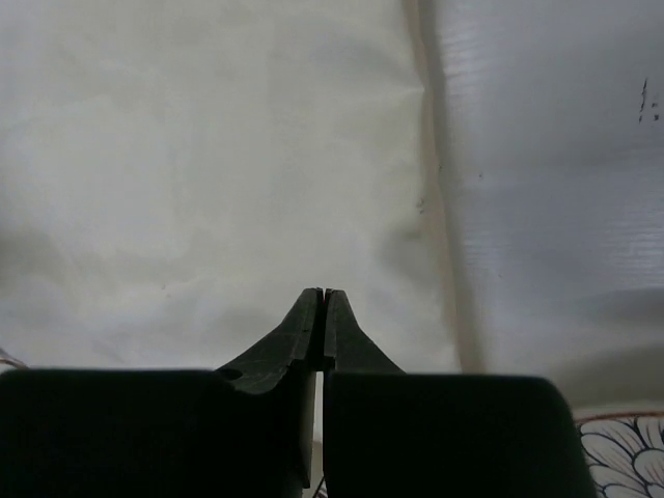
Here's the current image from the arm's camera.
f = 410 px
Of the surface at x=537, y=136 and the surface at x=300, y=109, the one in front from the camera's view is the surface at x=537, y=136.
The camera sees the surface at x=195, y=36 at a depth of 187 mm.
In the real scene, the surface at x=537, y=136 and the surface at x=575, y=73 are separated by 23 mm, point to point.
